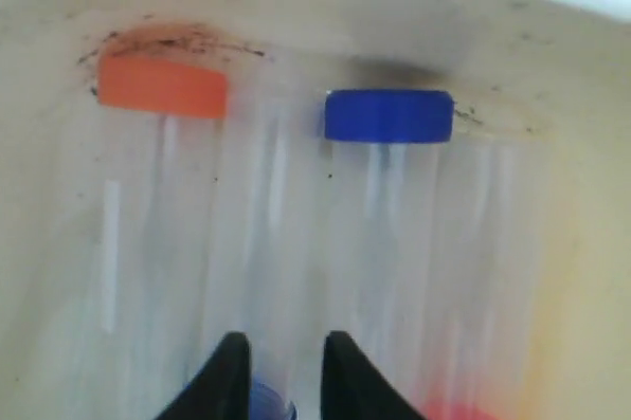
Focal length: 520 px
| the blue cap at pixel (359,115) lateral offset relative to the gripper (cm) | right 1.9 |
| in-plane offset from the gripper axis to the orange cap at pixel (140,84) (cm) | left 3.9, then up 6.1 |
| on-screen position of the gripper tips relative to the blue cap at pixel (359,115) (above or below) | below |
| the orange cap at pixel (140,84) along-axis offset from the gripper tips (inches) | 1.7 |
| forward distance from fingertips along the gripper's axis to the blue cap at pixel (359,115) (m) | 0.035 |
